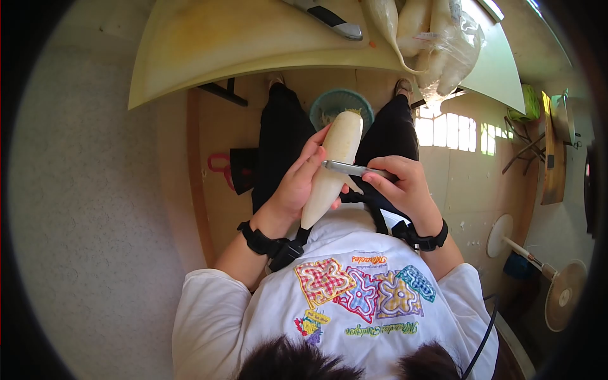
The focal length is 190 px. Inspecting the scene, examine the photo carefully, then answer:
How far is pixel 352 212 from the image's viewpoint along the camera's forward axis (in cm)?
36.9

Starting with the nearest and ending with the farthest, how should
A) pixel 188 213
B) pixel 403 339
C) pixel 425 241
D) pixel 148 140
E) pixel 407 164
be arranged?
pixel 403 339, pixel 407 164, pixel 425 241, pixel 148 140, pixel 188 213

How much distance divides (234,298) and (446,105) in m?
1.342

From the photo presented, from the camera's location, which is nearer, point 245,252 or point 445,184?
point 245,252

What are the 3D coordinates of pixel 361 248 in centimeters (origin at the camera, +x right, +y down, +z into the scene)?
(9.6, 9.5, 29.9)

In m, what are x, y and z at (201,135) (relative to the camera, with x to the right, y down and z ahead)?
(-0.630, -0.338, 1.054)

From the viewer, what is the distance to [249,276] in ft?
1.045

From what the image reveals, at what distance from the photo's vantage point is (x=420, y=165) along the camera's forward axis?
255mm

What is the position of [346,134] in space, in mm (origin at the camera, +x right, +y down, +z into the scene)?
(60, -77, 255)

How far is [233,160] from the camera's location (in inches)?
35.17

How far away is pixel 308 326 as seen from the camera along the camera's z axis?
176 mm

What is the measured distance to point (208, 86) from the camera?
0.564m

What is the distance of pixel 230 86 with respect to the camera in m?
0.789

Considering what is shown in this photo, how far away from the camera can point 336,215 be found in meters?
0.368

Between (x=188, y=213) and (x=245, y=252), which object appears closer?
(x=245, y=252)

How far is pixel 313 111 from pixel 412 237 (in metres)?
0.594

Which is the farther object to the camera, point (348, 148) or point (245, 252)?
point (245, 252)

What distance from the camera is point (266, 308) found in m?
0.190

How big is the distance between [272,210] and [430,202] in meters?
0.253

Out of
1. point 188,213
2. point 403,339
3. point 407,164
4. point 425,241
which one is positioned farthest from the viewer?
point 188,213

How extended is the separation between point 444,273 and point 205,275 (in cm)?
42.6

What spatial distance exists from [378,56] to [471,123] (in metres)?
1.203

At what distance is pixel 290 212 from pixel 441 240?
263 mm
